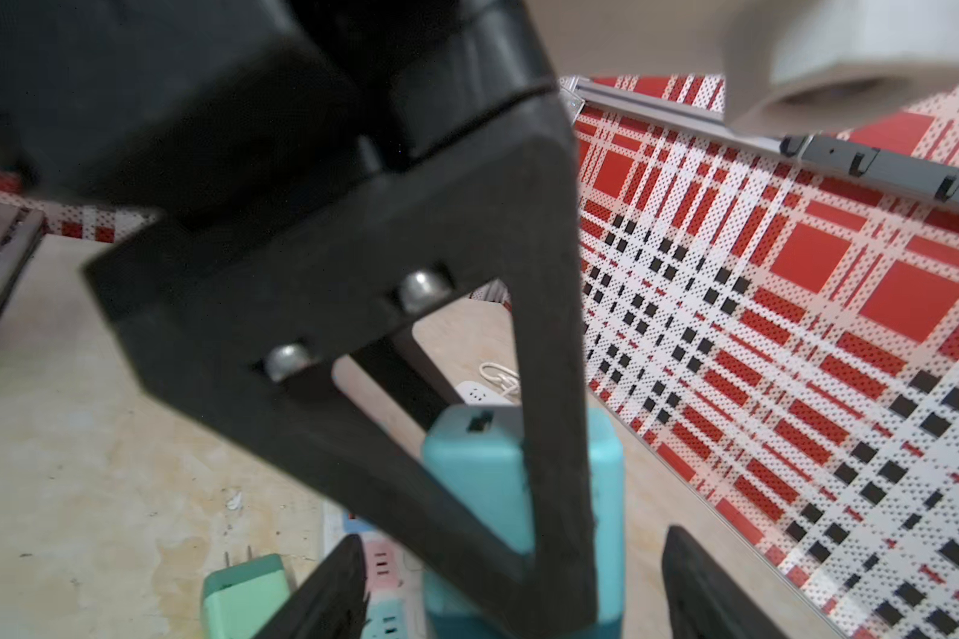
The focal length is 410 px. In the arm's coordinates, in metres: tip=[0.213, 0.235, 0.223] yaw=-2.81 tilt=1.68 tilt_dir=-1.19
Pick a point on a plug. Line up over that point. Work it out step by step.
Plug: pixel (474, 475)
Where the gripper would land: (505, 558)
Gap right in the image: about -0.018 m
Gap up in the image: about -0.013 m (measured in the arm's xy plane; from this camera angle, the point appears above the landing spot)
Image right, in the arm's axes = (cos(yaw), sin(yaw)) = (cos(-2.81), sin(-2.81)) = (-0.946, -0.326)
Image up, in the arm's axes = (-sin(yaw), cos(yaw)) = (0.326, -0.946)
Move = gap right * image right + gap up * image up = -0.018 * (-0.946, -0.326) + (-0.013) * (0.326, -0.946) = (0.013, 0.018) m
Goal = tip + move = (0.213, 0.235) + (0.013, 0.018) = (0.226, 0.253) m
Distance to move = sqrt(0.013^2 + 0.018^2) = 0.022 m
Lined up before the move (within 0.02 m)? 0.022 >= 0.02, so no
